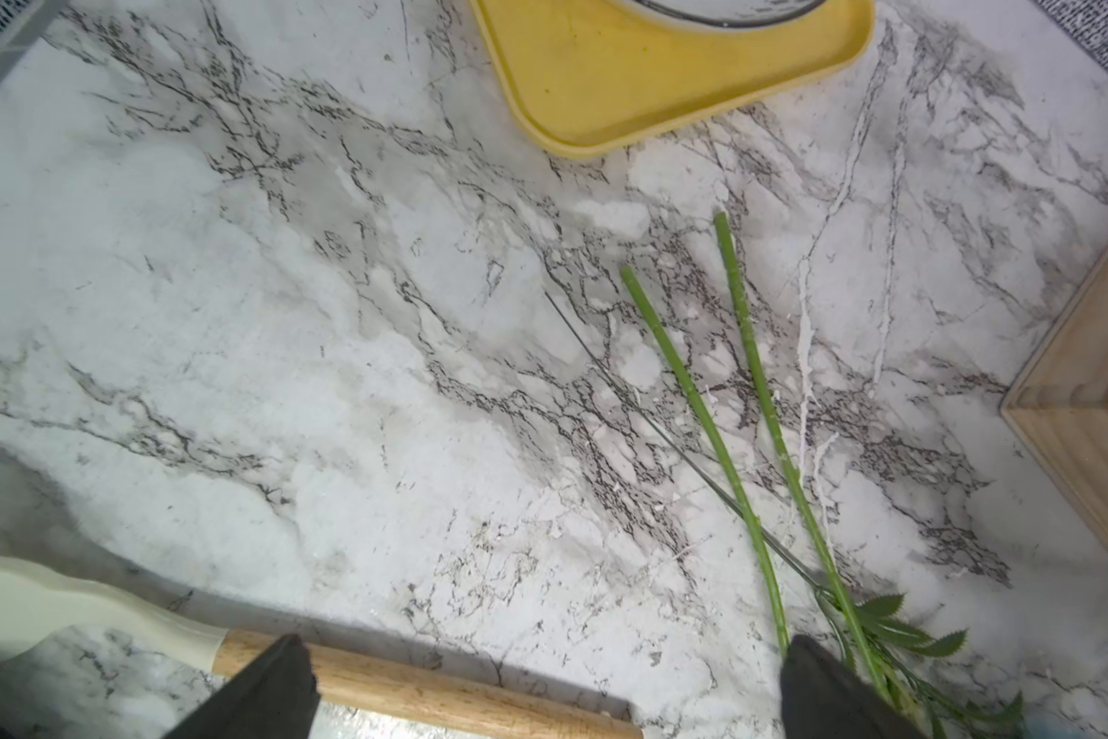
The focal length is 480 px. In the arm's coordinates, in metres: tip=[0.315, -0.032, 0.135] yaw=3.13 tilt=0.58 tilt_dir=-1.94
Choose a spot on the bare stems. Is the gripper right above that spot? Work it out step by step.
Bare stems: pixel (704, 422)
Where the gripper would land: (474, 524)
Gap right in the image: about 0.111 m
Gap up in the image: about 0.042 m
Image right, in the arm's axes = (cos(yaw), sin(yaw)) = (cos(3.13), sin(3.13)) = (-1.000, 0.012)
Image up, in the arm's axes = (-sin(yaw), cos(yaw)) = (-0.012, -1.000)
Move = gap right * image right + gap up * image up = 0.111 * (-1.000, 0.012) + 0.042 * (-0.012, -1.000) = (-0.112, -0.041) m
Target = tip + move = (0.315, -0.032) + (-0.112, -0.041) = (0.203, -0.073) m
Length of the move = sqrt((-0.112)^2 + (-0.041)^2) = 0.119 m
Lined up (within 0.02 m)? 0.119 >= 0.02, so no
